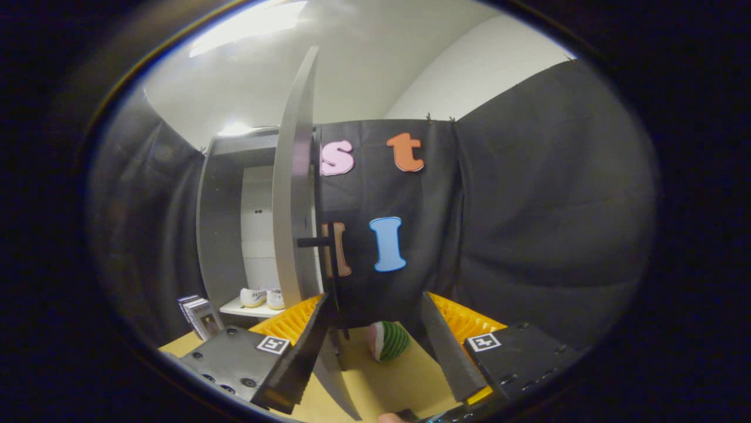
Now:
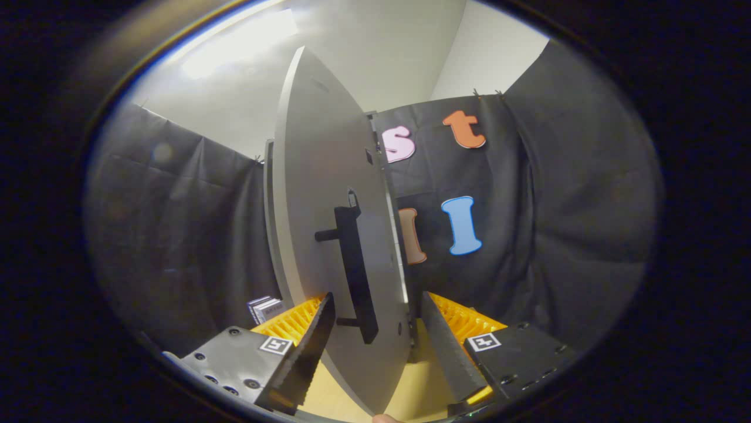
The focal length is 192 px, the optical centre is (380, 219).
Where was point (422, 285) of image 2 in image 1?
[344, 299]
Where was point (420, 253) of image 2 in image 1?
[346, 267]
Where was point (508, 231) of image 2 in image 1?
[433, 253]
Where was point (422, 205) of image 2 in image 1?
[350, 221]
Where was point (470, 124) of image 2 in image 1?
[413, 148]
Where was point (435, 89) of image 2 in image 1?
[391, 109]
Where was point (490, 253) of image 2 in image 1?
[413, 272]
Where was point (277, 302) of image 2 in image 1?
[204, 302]
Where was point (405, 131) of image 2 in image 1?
[348, 147]
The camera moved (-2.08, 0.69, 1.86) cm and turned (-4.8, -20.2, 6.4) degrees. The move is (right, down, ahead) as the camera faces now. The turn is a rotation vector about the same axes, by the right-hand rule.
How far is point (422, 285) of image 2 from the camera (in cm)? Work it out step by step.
Same point in image 1: (344, 299)
Lens distortion: too large to triangulate
Depth by eye ≈ 89.0 cm
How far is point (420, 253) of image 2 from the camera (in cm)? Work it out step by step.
Same point in image 1: (346, 267)
Lens distortion: too large to triangulate
Depth by eye ≈ 88.4 cm
